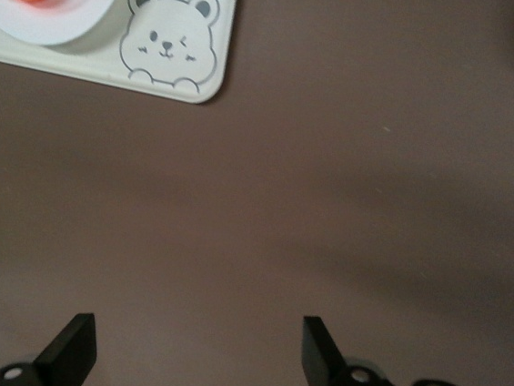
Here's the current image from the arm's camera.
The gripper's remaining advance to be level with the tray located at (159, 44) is 249 mm.
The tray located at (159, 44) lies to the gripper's left.
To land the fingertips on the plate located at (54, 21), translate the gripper 189 mm to the left, 236 mm up and 281 mm forward.
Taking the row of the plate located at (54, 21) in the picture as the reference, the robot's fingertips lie below it.
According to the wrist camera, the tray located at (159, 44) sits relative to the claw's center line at 200 mm up.
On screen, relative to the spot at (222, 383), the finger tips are higher.
